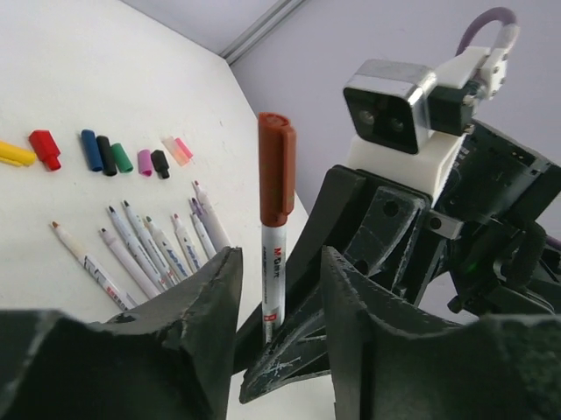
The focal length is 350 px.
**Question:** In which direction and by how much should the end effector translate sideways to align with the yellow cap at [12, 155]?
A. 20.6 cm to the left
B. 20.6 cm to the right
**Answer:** A.

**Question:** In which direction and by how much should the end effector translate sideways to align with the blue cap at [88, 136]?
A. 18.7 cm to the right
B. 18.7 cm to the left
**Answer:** B.

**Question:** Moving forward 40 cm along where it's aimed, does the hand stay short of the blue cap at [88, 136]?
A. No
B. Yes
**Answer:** A.

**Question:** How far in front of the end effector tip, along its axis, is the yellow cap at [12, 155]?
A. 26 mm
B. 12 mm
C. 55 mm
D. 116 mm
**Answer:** D.

